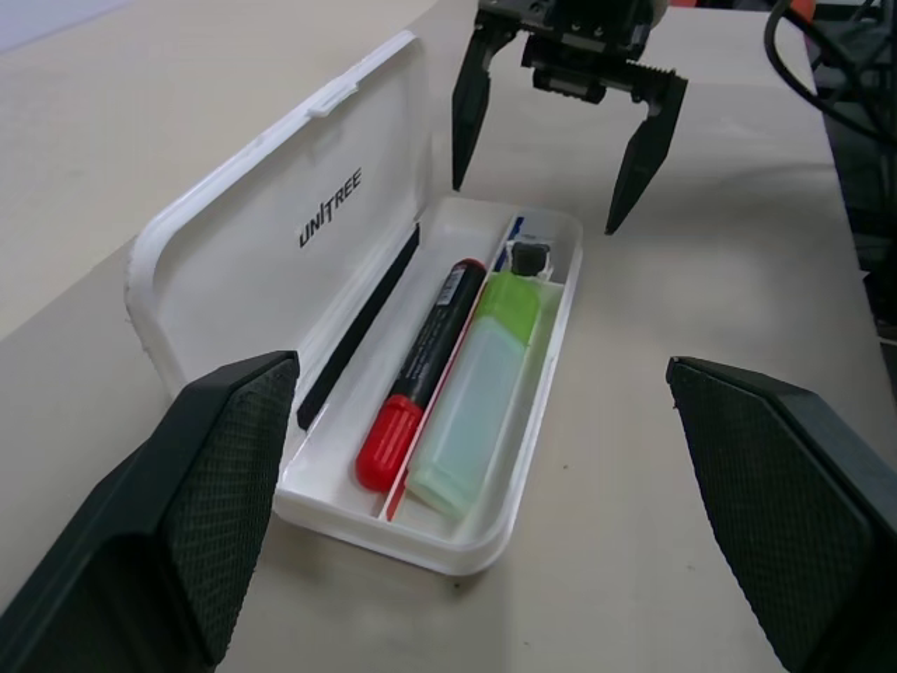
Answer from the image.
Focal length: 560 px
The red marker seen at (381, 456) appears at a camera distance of 19 cm.
